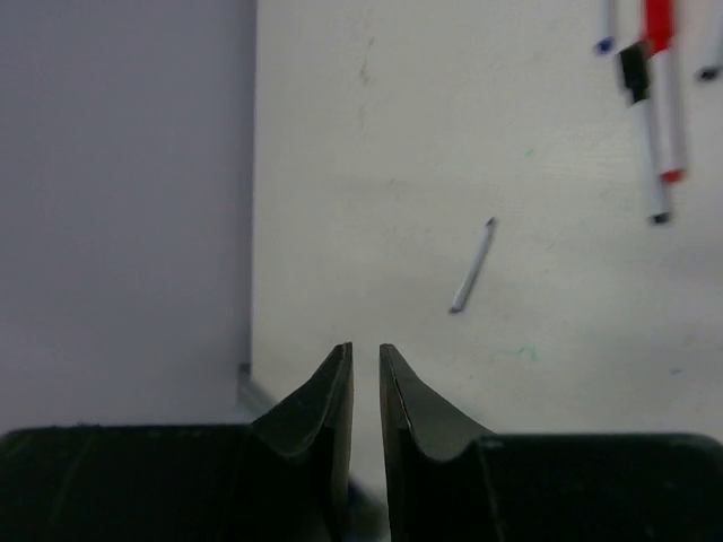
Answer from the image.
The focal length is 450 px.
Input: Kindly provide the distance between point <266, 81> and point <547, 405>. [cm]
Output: Roughly 58.6 cm.
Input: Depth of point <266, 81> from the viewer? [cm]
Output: Roughly 65.9 cm.
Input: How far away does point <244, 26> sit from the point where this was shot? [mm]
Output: Roughly 704 mm.
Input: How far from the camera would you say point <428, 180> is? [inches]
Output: Roughly 15.9 in.
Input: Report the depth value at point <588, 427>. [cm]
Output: Roughly 29.9 cm.
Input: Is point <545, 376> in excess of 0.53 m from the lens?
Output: Nope.
